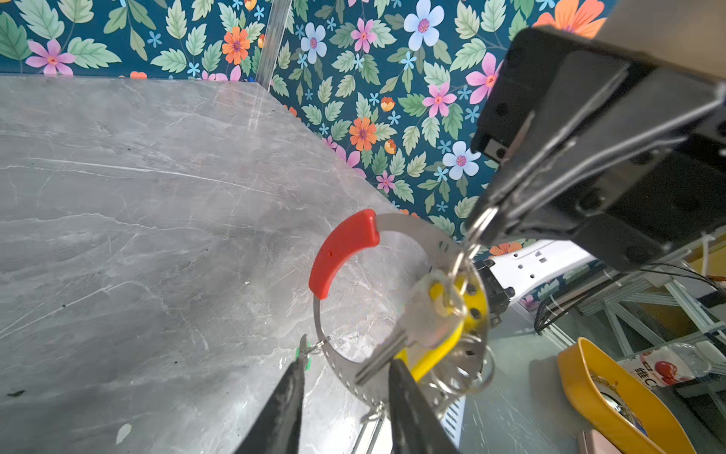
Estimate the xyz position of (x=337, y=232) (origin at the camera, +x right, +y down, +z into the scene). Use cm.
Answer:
(-0.6, 0.2, 13.0)

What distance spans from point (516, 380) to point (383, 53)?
0.731 m

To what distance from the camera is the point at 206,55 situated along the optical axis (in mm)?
637

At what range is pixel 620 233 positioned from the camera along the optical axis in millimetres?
110

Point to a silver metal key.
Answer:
[424, 322]

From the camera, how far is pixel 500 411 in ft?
1.378

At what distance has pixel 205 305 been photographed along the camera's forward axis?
1.034 feet

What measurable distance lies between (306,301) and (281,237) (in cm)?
11.7

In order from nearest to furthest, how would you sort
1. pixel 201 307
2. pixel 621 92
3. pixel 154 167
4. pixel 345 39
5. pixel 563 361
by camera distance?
pixel 621 92, pixel 201 307, pixel 154 167, pixel 563 361, pixel 345 39

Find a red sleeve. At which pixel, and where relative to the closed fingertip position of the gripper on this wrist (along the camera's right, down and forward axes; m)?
[341,252], offset (-0.003, -0.040, 0.036)

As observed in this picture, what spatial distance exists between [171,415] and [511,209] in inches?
12.68

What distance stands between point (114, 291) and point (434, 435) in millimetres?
355

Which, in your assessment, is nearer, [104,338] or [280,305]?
[104,338]

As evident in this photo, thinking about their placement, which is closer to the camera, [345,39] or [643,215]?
[643,215]

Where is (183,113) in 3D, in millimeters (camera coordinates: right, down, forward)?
(-337, -223, 522)

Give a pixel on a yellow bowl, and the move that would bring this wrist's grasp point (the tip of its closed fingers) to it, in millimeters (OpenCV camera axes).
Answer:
(613, 392), offset (590, 287, 469)

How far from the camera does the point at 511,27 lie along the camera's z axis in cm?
49.8

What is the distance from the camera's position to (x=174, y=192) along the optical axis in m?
0.395

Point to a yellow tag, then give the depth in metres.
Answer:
(452,338), 0.083 metres

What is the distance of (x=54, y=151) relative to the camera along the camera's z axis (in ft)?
1.136

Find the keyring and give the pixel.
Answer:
(416, 228)

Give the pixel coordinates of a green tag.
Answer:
[306, 356]

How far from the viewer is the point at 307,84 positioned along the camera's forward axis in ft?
2.498
